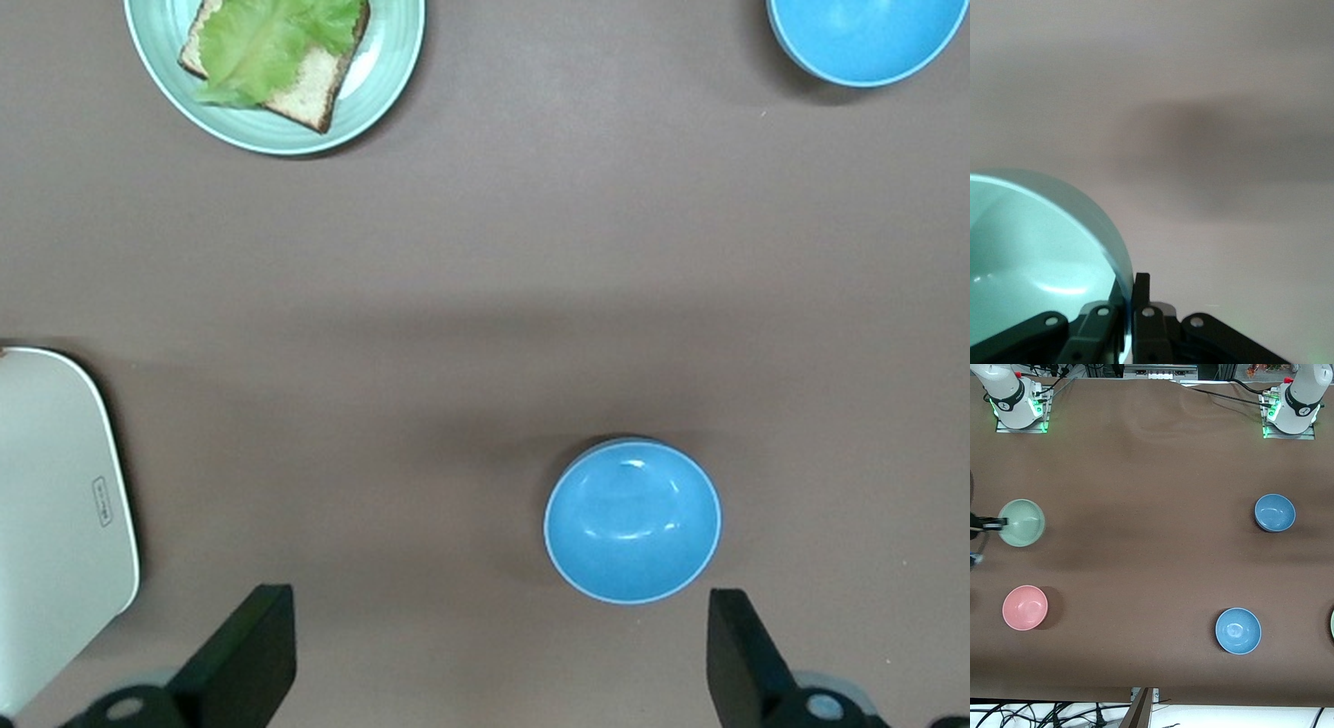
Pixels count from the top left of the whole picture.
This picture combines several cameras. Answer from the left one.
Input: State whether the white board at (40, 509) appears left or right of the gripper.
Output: I'm going with left.
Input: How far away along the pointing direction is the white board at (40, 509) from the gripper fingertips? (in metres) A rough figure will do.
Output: Around 0.29 m to go.
